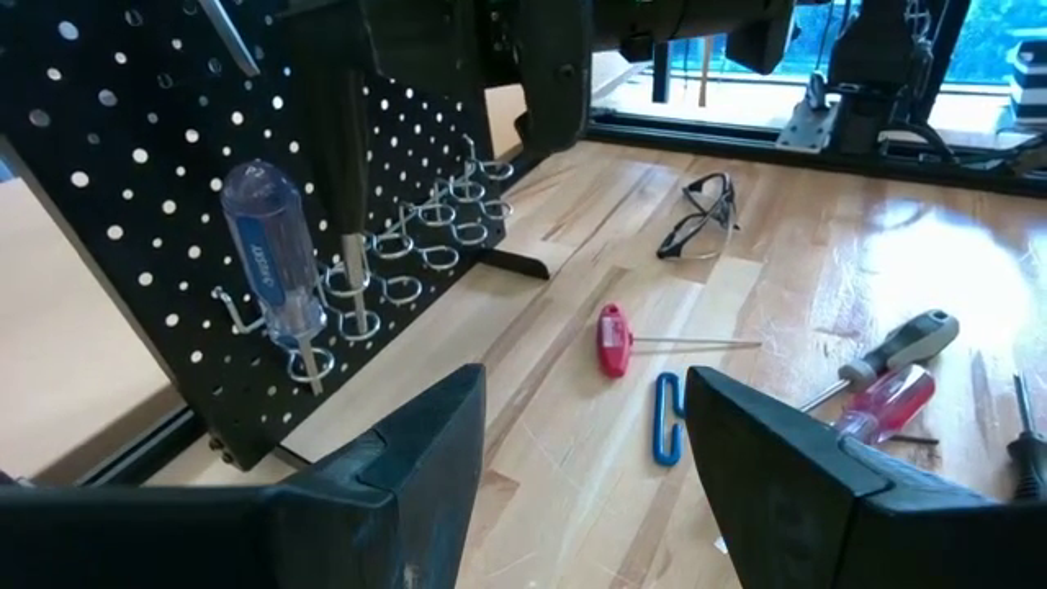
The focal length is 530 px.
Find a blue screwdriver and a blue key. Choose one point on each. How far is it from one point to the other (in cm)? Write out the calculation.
Blue screwdriver: at (269, 254), depth ≈ 20.3 cm
Blue key: at (666, 419), depth ≈ 35.6 cm
Difference in the image plane ≈ 21.7 cm
Depth difference = 35.6 − 20.3 = 15.3 cm
Total distance = √(difference in the image plane² + depth difference²) = √(21.7² + 15.3²) = 26.6 cm
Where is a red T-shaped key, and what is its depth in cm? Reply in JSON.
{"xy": [617, 341], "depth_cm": 40.3}
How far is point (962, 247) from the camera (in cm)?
48.1
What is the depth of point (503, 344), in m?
0.43
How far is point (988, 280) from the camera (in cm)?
44.2
